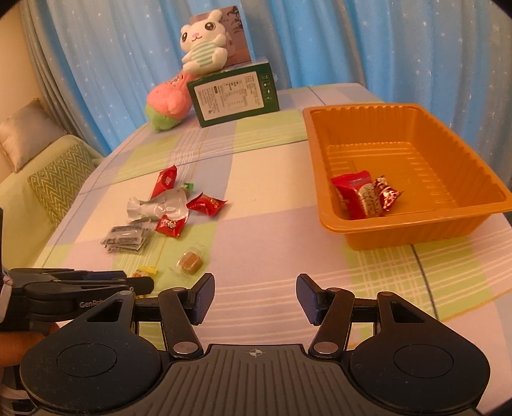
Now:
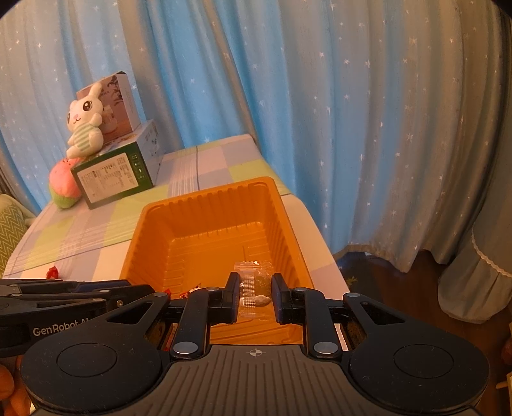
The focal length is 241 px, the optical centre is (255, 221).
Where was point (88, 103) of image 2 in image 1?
[210, 24]
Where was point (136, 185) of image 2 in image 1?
[261, 105]
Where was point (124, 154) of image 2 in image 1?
[254, 73]
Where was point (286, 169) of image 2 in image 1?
hidden
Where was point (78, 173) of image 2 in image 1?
[196, 88]
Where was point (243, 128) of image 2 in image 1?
[352, 77]
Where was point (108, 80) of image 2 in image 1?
[228, 10]
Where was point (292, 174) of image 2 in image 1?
hidden
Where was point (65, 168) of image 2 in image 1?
[170, 88]
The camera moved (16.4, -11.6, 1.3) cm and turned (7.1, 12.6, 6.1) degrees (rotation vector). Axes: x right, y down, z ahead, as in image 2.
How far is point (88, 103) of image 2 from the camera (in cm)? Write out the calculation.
Same point in image 1: (210, 24)
Lens distortion: too large to triangulate
Depth ≈ 44.5 cm
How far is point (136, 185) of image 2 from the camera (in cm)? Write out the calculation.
Same point in image 1: (261, 105)
Lens distortion: too large to triangulate
Depth ≈ 54.2 cm
